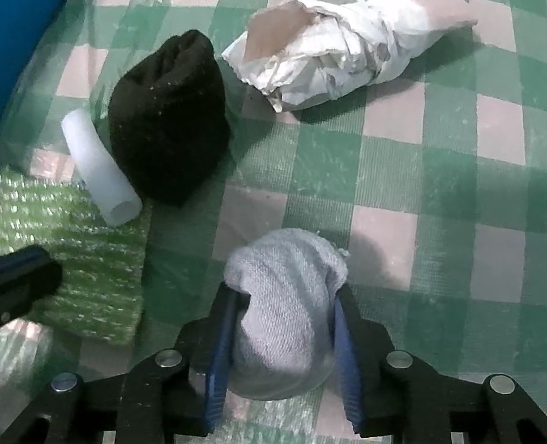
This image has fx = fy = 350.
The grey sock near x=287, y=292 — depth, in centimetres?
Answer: Close to 10.0 cm.
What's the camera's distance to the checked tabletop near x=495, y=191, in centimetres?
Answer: About 14.5 cm.
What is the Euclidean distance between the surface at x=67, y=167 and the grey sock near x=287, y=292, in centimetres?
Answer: About 14.1 cm.
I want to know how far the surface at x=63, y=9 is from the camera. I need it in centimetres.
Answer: Maybe 17.8 cm.
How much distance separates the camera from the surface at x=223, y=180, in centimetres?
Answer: 16.2 cm or so.
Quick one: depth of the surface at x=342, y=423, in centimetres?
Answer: The surface at x=342, y=423 sits about 13.3 cm away.
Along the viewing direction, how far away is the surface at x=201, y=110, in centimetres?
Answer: Approximately 13.3 cm.
